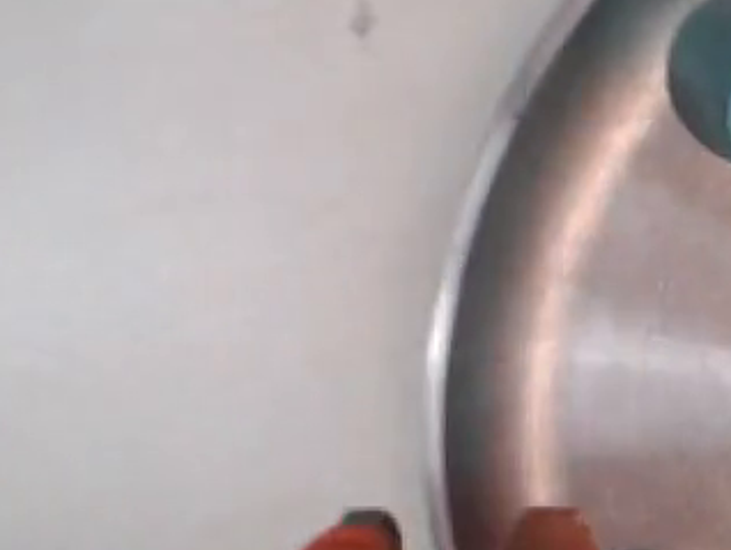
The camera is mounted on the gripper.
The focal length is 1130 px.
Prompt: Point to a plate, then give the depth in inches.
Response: 681,362, 8.1 inches

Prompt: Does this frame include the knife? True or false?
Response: false

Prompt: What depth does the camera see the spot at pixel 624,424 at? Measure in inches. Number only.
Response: 8.3

